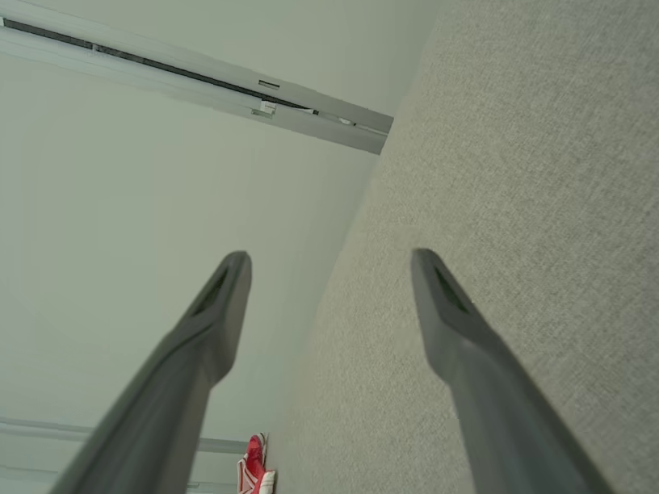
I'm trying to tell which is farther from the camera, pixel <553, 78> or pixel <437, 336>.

pixel <553, 78>

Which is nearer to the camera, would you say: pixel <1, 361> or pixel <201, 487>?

pixel <1, 361>

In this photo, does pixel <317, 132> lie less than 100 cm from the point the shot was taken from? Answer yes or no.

Yes

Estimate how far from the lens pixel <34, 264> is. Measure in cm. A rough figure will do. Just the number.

78

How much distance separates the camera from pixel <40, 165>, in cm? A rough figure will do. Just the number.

68

